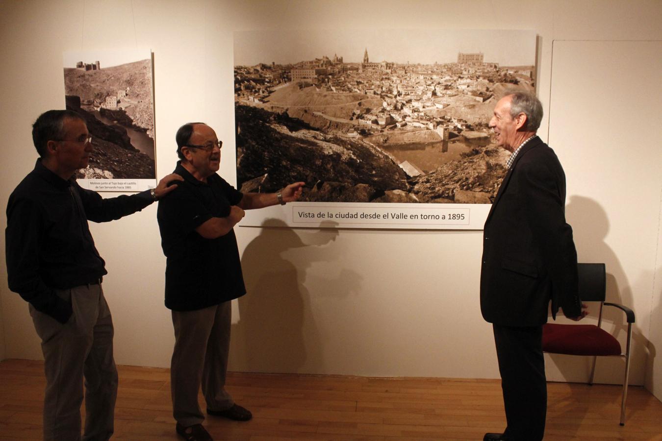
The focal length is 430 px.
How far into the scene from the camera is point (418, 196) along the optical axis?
116 inches

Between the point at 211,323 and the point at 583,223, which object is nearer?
the point at 211,323

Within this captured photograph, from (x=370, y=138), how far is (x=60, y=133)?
5.88 ft

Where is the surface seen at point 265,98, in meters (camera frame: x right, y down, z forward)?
(-0.45, -0.83, 2.95)

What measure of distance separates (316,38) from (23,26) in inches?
84.6

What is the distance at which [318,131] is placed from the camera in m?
2.94

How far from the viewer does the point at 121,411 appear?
2.71m

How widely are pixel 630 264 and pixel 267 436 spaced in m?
2.62

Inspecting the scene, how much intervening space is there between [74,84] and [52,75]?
0.21 metres

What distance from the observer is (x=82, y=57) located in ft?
10.0

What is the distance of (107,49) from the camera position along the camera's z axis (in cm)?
305

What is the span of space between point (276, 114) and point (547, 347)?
2.26m

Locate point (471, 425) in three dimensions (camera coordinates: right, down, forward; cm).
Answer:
(84, 122, 256)

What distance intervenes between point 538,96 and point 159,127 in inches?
103

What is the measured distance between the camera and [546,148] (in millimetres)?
1993

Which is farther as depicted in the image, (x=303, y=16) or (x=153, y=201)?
(x=303, y=16)

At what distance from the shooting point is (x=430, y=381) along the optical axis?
3074mm

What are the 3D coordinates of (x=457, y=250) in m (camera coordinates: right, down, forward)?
(0.89, 0.21, 3.02)

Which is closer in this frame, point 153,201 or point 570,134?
point 153,201

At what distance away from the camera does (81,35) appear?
10.1ft

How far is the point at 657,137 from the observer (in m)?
2.84
